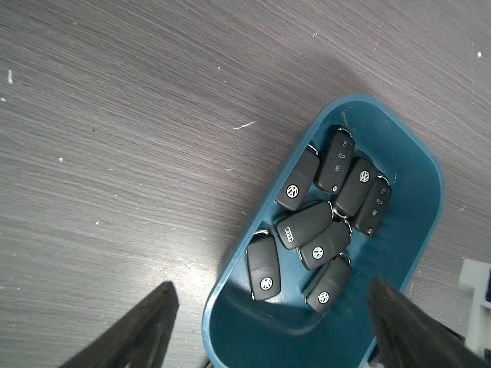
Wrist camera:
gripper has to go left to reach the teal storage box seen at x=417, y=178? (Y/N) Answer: N
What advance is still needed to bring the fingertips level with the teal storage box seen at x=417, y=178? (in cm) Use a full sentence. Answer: For the fingertips to be even with the teal storage box seen at x=417, y=178, the arm must advance 12.8 cm.
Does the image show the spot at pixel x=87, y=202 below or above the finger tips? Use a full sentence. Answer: In the image, the spot at pixel x=87, y=202 is above the finger tips.
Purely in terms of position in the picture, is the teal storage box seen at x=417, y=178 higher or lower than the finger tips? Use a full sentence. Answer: In the picture, the teal storage box seen at x=417, y=178 appears higher than the finger tips.
